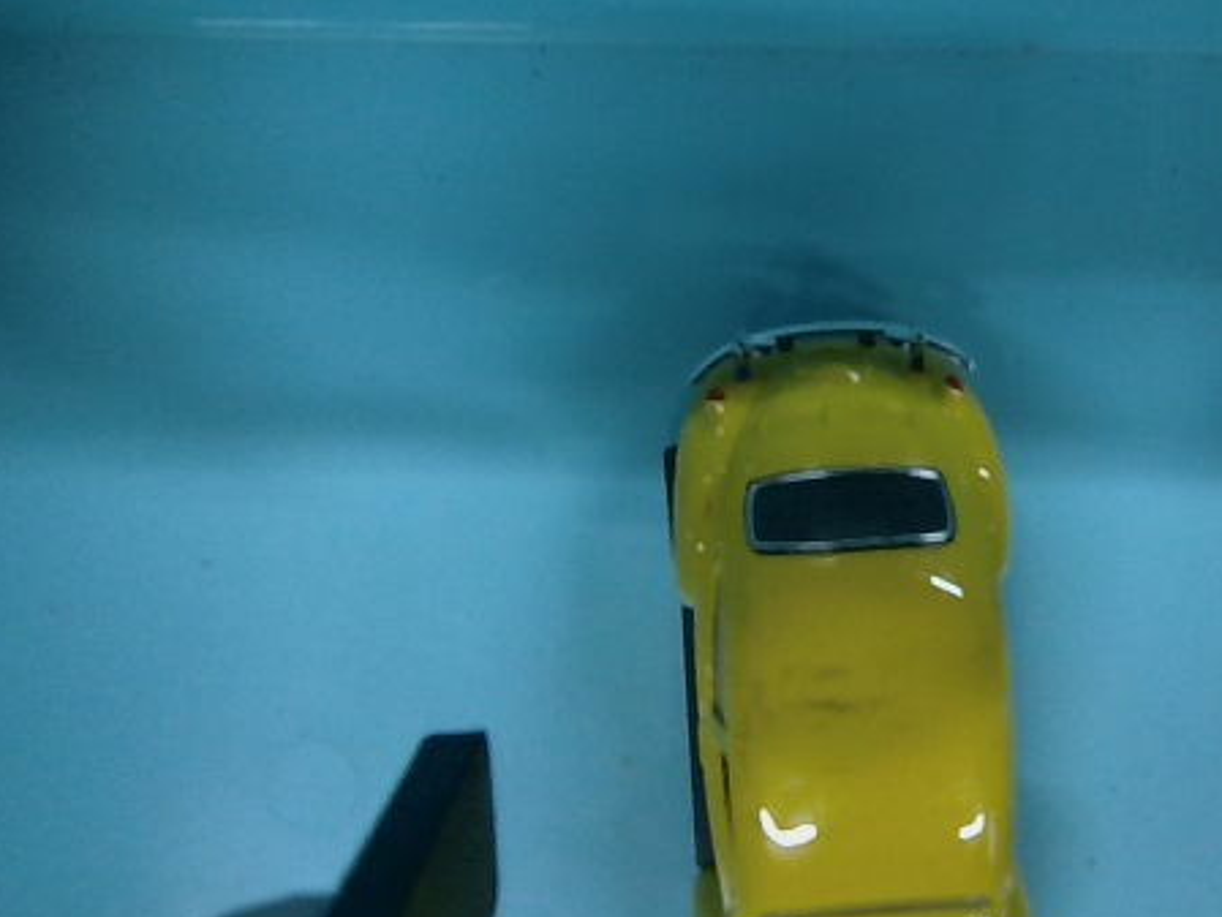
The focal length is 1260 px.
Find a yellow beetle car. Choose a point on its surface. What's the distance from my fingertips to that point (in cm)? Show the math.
Where the fingertips would meet: pixel (869, 763), depth ~ 16.0 cm
Yellow beetle car: pixel (831, 463), depth ~ 15.8 cm
Ahead = object depth - fingertip depth = 15.8 - 16.0 = -0.2 cm
Right of the fingertips ~ -0.5 cm
Down from the fingertips ~ -3.8 cm
Straight-line distance = sqrt(ahead**2 + right**2 + down**2) = sqrt((-0.2)**2 + (-0.5)**2 + (-3.8)**2) = 3.8 cm
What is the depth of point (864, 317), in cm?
19.1
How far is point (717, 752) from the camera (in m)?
0.160
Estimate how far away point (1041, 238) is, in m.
0.192
